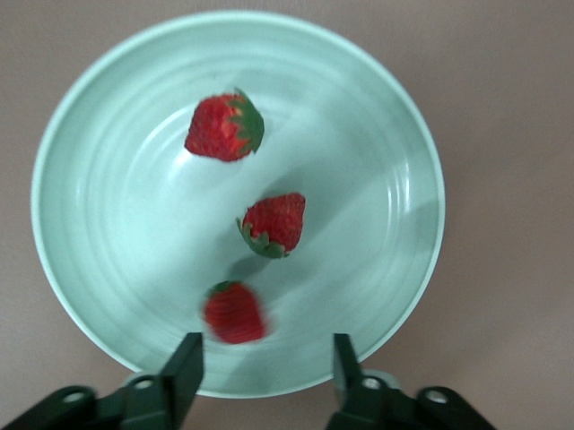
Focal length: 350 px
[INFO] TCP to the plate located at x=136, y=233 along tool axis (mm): 24
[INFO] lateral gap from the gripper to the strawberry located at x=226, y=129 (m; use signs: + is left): +0.017
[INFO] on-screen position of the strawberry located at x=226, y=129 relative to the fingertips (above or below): above
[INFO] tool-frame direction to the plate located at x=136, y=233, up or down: up
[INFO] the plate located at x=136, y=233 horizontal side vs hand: left
